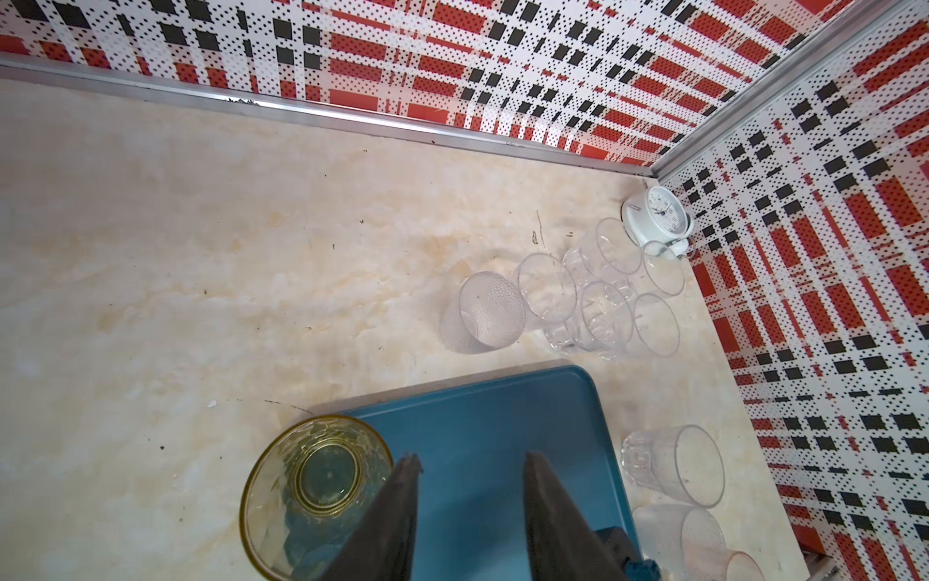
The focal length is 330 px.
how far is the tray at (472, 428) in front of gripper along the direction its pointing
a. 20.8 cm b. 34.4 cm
a
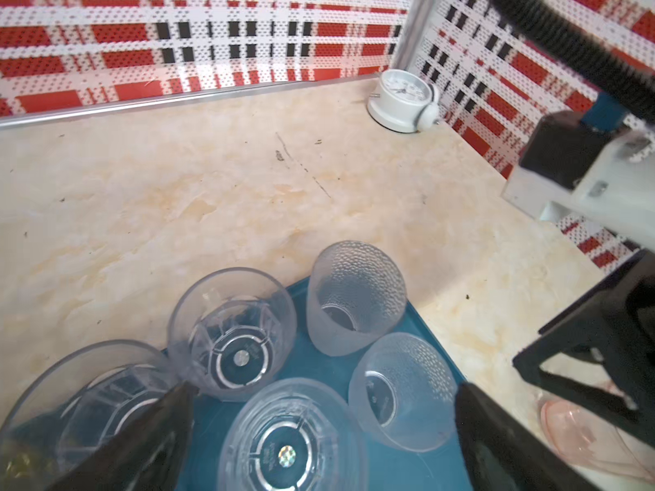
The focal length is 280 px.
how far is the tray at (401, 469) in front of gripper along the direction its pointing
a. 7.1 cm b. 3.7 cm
a
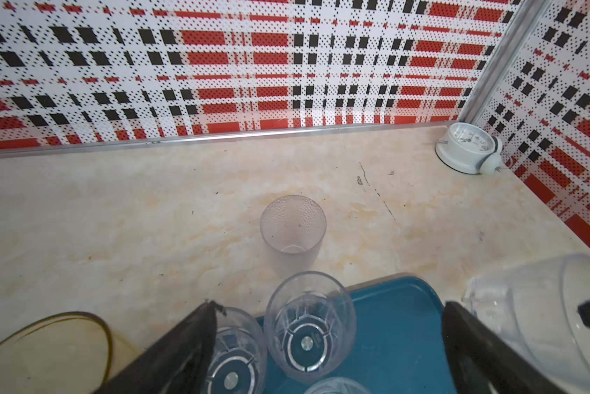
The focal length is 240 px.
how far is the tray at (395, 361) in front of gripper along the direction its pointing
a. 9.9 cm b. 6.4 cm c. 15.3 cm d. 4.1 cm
a
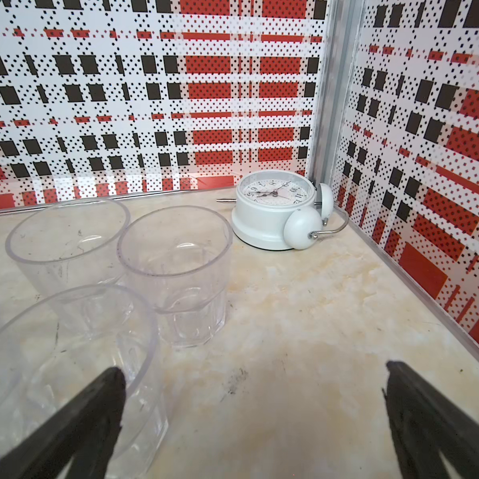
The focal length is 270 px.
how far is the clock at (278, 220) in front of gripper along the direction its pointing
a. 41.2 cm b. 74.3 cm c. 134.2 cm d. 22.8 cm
d
